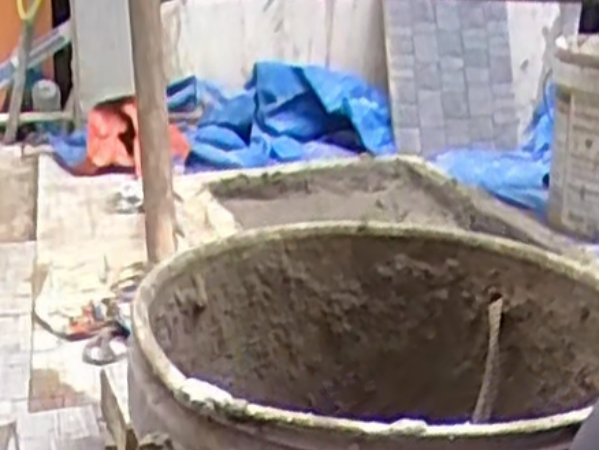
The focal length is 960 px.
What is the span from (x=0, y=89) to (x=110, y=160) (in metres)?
0.649

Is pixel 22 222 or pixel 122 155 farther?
pixel 122 155

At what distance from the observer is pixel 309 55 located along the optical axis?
2.284 metres

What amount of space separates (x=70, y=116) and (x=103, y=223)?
0.656 m

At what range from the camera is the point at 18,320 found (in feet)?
4.298

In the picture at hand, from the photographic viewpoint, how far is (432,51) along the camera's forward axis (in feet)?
7.041

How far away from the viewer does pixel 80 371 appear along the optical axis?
1189 millimetres

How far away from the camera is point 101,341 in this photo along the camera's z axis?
1.256 m

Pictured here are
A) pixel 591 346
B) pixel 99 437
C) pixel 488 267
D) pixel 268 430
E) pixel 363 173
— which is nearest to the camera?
pixel 268 430

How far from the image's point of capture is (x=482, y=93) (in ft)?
7.246

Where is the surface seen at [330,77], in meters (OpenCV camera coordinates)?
(0.071, -0.337, 2.219)

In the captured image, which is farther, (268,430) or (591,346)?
(591,346)

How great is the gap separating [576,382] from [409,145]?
4.882 feet

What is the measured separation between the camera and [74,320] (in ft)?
4.233

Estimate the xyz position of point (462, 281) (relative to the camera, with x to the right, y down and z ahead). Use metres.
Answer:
(0.119, 0.041, 0.695)

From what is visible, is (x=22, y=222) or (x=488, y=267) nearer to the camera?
(x=488, y=267)

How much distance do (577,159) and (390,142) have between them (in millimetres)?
615

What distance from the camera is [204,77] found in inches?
85.61

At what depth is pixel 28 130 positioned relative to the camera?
2438 millimetres

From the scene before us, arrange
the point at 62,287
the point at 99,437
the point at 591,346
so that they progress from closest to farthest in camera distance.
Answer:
the point at 591,346 < the point at 99,437 < the point at 62,287

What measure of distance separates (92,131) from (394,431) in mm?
1762

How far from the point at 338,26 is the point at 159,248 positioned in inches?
40.31

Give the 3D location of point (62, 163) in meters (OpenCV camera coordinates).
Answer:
(-0.529, -0.137, 2.194)
